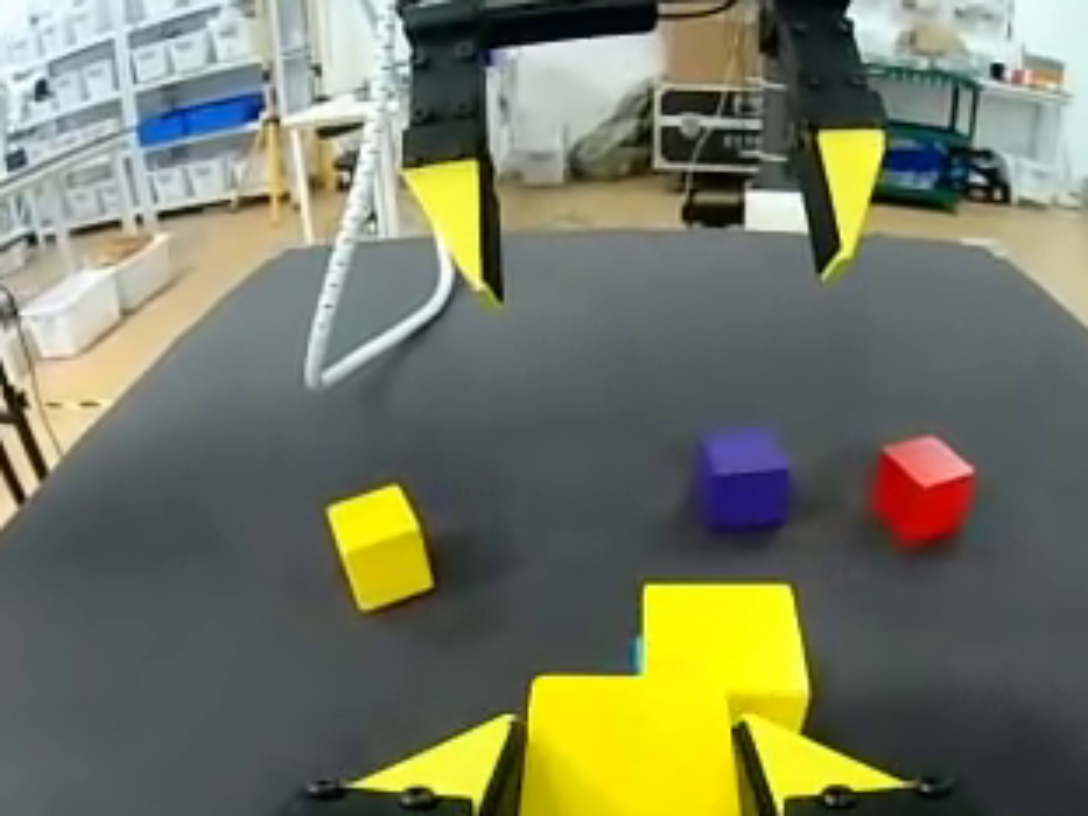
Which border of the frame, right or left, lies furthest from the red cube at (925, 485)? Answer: left
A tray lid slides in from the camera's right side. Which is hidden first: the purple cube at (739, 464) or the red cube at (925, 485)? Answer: the red cube
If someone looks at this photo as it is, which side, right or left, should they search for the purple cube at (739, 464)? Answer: right
